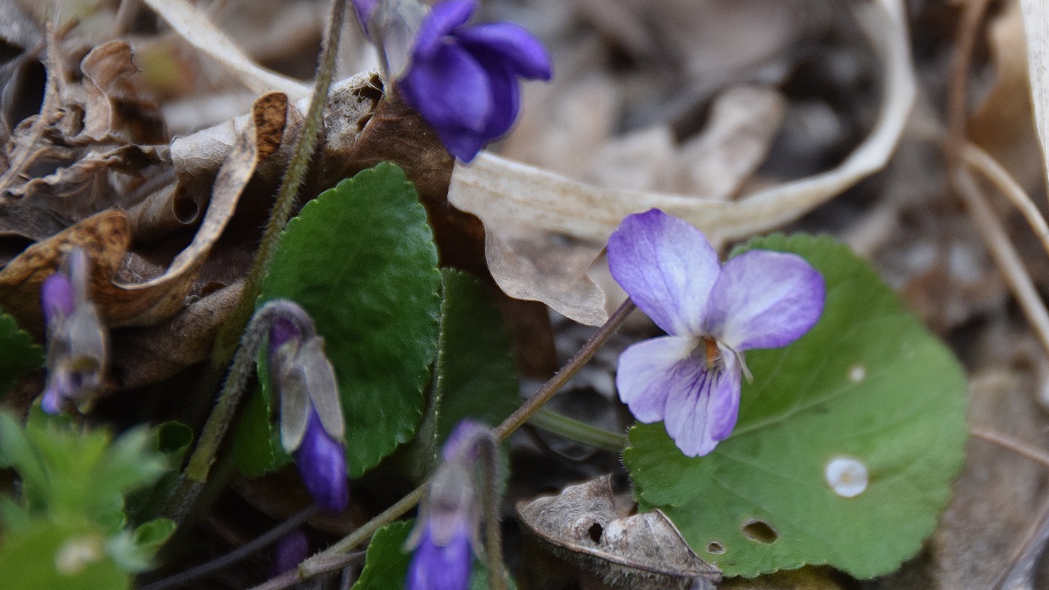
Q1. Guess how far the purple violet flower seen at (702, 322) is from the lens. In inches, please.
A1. About 6.0 in.

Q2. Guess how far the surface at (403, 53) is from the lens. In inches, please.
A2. About 5.8 in.

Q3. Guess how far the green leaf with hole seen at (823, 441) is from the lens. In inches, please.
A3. About 6.7 in.

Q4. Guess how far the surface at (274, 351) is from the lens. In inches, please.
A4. About 5.7 in.

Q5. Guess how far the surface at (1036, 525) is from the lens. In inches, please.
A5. About 7.0 in.

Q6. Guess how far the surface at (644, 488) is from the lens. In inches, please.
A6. About 6.3 in.

